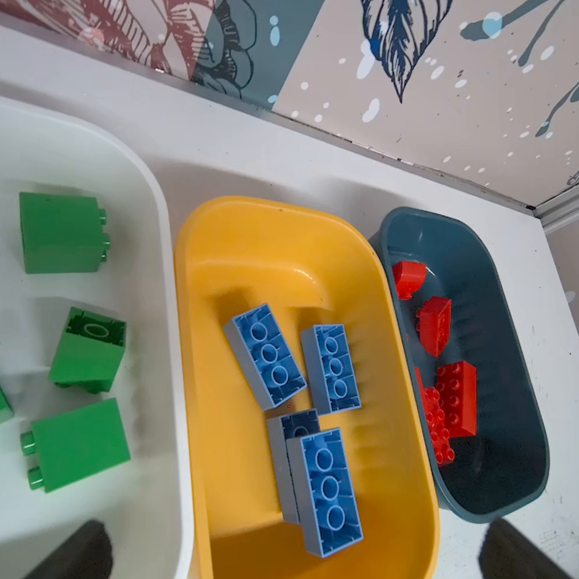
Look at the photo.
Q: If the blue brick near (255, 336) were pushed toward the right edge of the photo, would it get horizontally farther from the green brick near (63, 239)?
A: Yes
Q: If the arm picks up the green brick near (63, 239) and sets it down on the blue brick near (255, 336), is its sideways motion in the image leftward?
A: No
